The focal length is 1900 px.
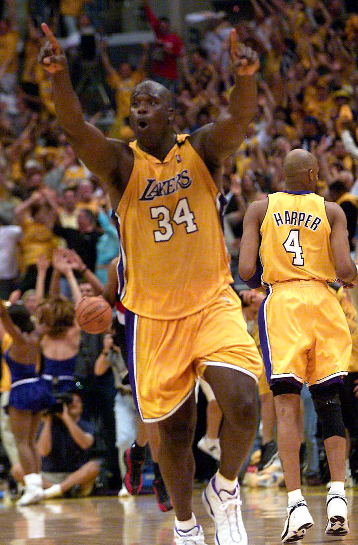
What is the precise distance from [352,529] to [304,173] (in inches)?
84.6

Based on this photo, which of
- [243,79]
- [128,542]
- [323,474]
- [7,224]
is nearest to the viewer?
[243,79]

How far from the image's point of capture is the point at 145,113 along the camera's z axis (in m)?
9.13

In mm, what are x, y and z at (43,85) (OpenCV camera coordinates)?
(-2682, -3682, 37415)

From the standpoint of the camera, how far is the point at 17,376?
1913 cm

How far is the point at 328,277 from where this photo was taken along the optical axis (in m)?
11.2

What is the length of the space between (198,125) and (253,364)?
1911cm

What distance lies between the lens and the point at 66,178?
99.4ft

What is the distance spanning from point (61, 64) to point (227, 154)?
37.1 inches

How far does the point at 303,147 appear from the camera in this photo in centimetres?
2275

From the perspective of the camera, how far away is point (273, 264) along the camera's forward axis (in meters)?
11.2

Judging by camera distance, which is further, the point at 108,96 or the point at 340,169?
the point at 108,96

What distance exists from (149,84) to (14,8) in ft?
109

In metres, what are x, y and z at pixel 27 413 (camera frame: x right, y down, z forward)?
(-1.52, 1.42, 18.98)

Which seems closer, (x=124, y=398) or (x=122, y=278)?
(x=122, y=278)

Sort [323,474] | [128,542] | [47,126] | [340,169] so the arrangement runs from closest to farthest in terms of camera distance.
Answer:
[128,542], [323,474], [340,169], [47,126]

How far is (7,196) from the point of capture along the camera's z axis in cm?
2885

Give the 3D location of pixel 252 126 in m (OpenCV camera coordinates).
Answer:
(1.01, -2.01, 26.20)

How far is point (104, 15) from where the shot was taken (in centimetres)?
4088

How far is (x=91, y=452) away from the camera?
20295mm

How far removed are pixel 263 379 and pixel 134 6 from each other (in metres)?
24.2

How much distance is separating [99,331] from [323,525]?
1879mm

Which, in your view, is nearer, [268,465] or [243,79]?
[243,79]
